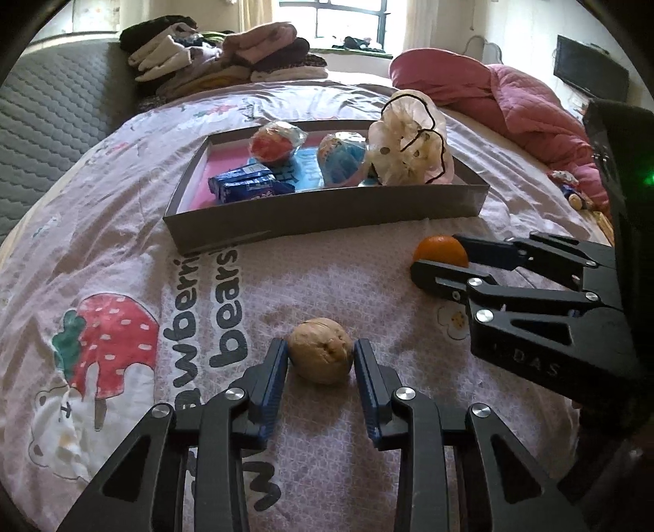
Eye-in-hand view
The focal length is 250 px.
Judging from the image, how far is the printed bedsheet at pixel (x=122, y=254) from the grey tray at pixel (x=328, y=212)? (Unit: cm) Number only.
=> 19.7
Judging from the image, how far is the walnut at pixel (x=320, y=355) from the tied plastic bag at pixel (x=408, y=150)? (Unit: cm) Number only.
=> 19.9
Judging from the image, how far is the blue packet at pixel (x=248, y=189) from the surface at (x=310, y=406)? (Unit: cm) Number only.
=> 17.1
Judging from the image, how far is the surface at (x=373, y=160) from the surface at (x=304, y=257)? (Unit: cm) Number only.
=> 11.2
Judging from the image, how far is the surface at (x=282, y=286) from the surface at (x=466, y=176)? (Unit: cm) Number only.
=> 24.1
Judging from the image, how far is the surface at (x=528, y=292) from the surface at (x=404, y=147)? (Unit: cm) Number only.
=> 17.6
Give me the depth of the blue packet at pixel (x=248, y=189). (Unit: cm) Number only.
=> 19.7
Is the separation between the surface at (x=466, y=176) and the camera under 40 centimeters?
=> Yes.
